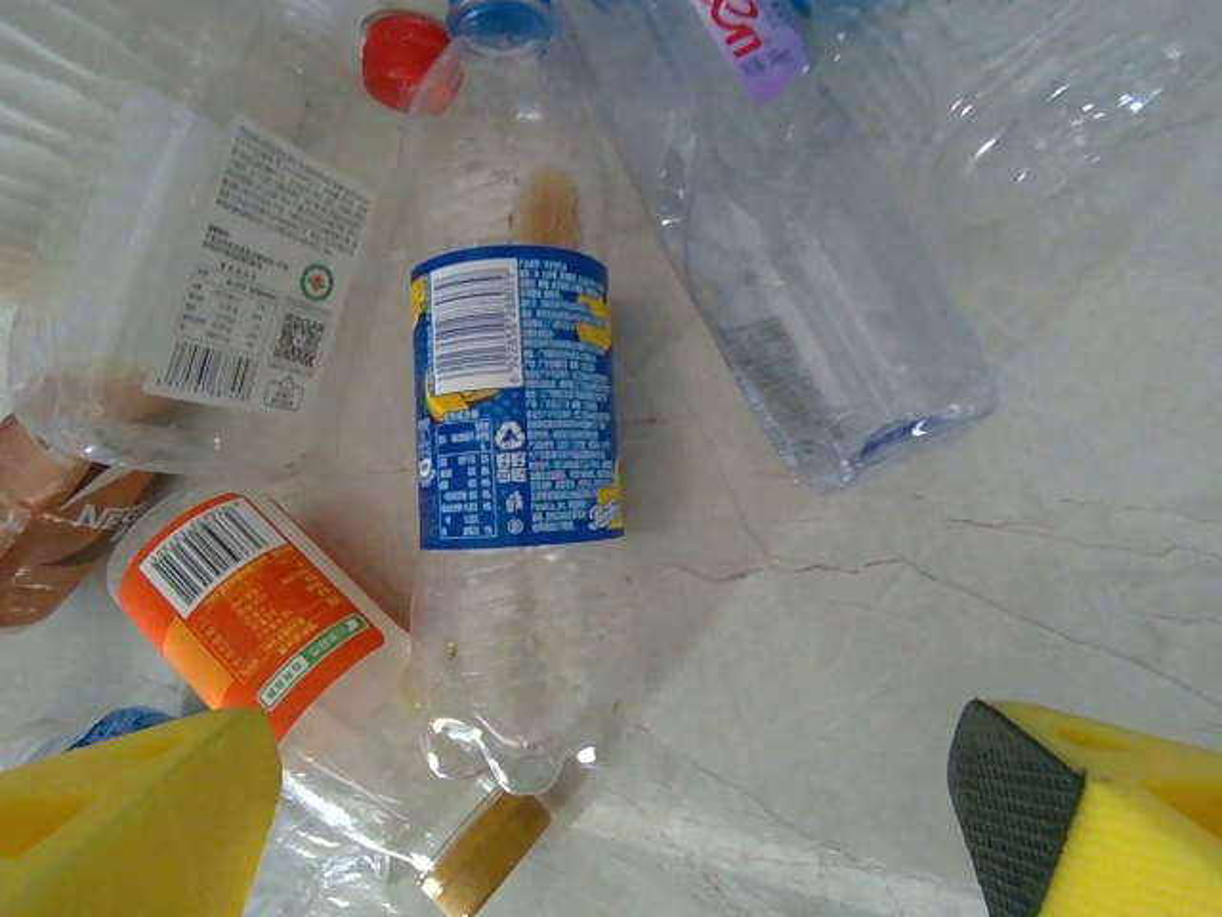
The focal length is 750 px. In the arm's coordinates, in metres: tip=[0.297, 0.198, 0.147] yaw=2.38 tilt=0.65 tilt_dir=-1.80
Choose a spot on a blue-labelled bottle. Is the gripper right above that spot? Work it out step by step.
Blue-labelled bottle: pixel (516, 402)
Spot straight below the gripper: (781, 619)
Offset right in the image: about -0.054 m
Offset up in the image: about 0.059 m
Image right, in the arm's axes = (cos(yaw), sin(yaw)) = (cos(2.38), sin(2.38)) = (-0.724, 0.690)
Image up, in the arm's axes = (-sin(yaw), cos(yaw)) = (-0.690, -0.724)
Move = offset right * image right + offset up * image up = -0.054 * (-0.724, 0.690) + 0.059 * (-0.690, -0.724) = (-0.002, -0.080) m
Goal = tip + move = (0.297, 0.198) + (-0.002, -0.080) = (0.295, 0.118) m
Length of the move = sqrt((-0.002)^2 + (-0.080)^2) = 0.080 m
Lined up (within 0.02 m)? 0.080 >= 0.02, so no
